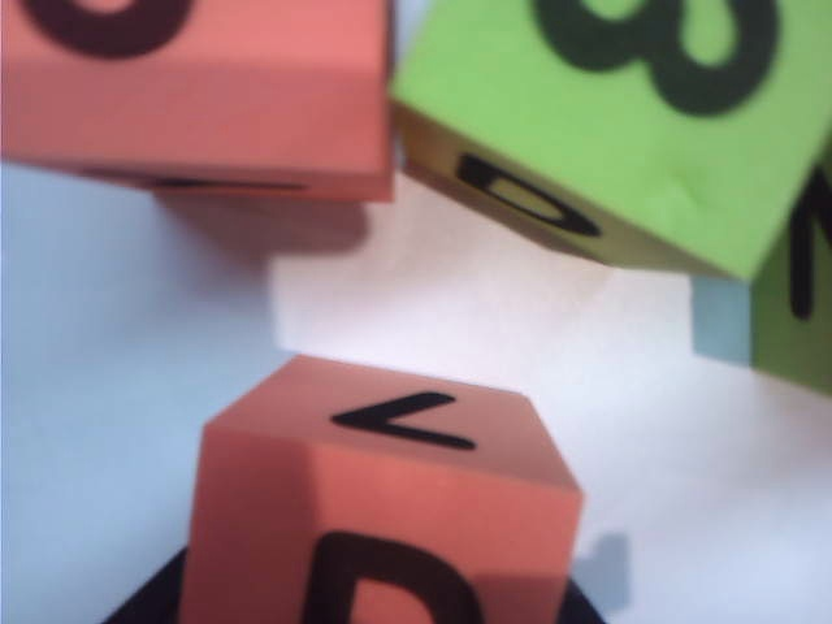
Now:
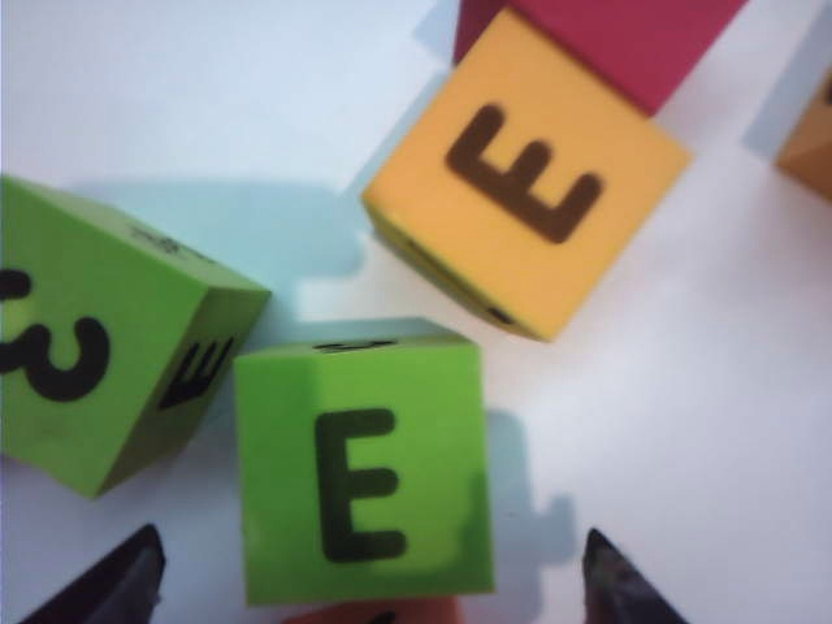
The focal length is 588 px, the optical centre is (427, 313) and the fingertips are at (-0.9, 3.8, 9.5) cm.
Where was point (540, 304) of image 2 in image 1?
out of view
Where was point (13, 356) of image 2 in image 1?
[628, 40]
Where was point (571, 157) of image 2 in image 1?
out of view
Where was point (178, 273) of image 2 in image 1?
out of view
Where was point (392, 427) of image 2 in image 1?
out of view
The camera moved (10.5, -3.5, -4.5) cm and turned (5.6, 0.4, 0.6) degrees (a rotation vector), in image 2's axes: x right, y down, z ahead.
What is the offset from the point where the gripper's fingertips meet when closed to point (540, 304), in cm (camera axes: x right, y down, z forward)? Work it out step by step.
In image 1: out of view, so can't triangulate
Depth by eye ≈ 12.3 cm
Right of the camera = (x - centre x) * depth / focal length = (540 - 427) * 12.3 / 588 = 2.4 cm
Down from the camera = (y - centre y) * depth / focal length = (304 - 313) * 12.3 / 588 = -0.2 cm
Offset = (right, down, depth) - fingertips = (2.4, -0.2, 12.3) - (-0.9, 3.8, 9.5) = (3.3, -4.0, 2.8) cm
Would closing now pinch that exact spot? no
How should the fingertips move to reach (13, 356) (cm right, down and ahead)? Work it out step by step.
In image 1: (628, 40)
Lens distortion: small
Without the rotation = (628, 40) rotated by (-5.6, -0.4, -0.6) degrees = (613, 106)
Shift in x = 613 - 13 = 600 px
Pixels from centre = 613 - 427 = 186 px
Depth = (focal length * move right - pixels from centre * move ahead) / shift = (588 * 10.5 - 186 * (-4.5)) / 600 = (6174 - (-837)) / 600 = 7011 / 600 = 11.7 cm
Right of the camera = (x - centre x) * depth / focal length = (13 - 427) * 11.7 / 588 = -8.2 cm
Down from the camera = (y - centre y) * depth / focal length = (356 - 313) * 11.7 / 588 = 0.9 cm
Offset = (right, down, depth) - fingertips = (-8.2, 0.9, 11.7) - (-0.9, 3.8, 9.5) = (-7.3, -2.9, 2.2) cm
Would closing now pinch that exact spot? no
